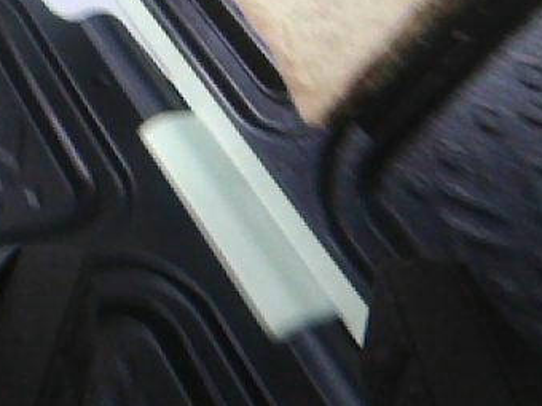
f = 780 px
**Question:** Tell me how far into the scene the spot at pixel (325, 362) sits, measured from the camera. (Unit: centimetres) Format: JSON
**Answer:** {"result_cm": 21.0}

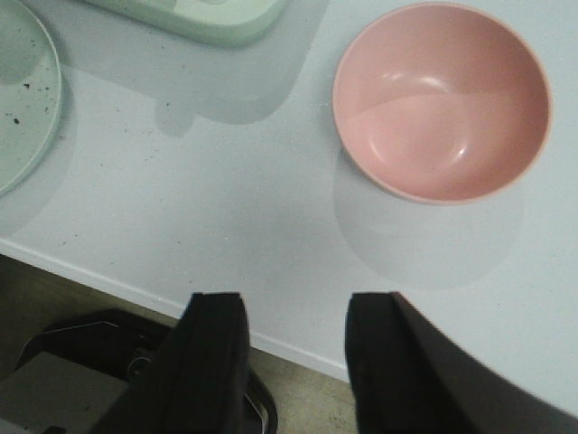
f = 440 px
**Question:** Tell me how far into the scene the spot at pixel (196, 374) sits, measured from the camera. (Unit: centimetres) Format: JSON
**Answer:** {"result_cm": 8.8}

